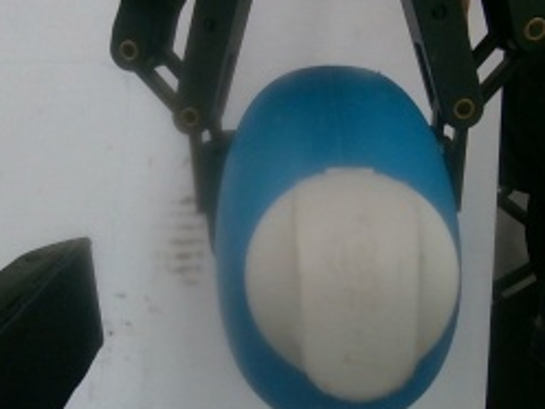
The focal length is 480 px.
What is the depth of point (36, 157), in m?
0.413
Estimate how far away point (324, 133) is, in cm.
9.2
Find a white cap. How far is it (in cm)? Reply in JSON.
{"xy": [350, 258], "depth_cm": 7.4}
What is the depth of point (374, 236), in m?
0.074
